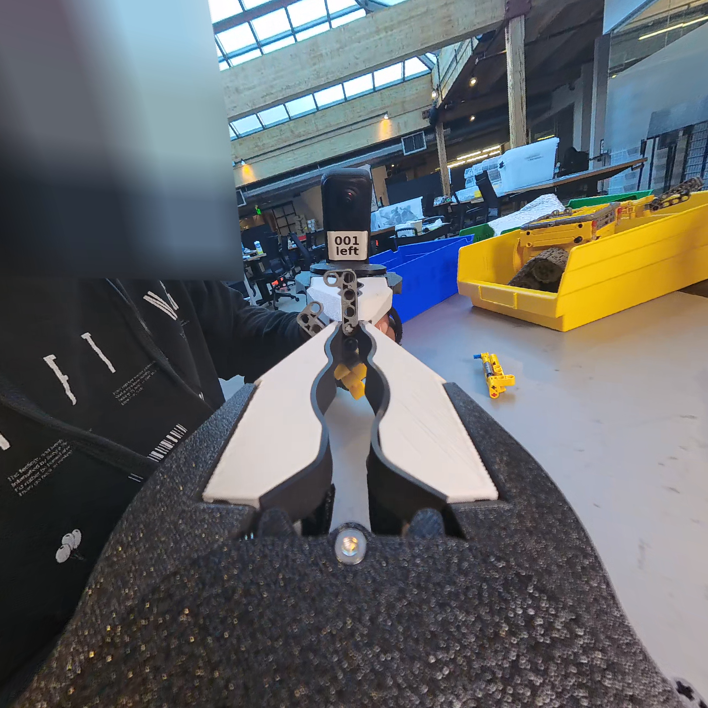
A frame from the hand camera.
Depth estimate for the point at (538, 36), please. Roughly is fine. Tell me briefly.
Roughly 4.50 metres from the viewpoint.
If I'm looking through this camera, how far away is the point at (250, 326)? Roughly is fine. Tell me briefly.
Around 0.40 metres.
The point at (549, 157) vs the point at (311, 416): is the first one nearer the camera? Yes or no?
no
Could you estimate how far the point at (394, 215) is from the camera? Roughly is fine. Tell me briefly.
2.76 metres or so.
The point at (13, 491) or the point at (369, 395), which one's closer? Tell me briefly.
The point at (369, 395) is closer.
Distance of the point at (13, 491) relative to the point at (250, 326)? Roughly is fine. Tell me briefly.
Around 0.28 metres, point to point.
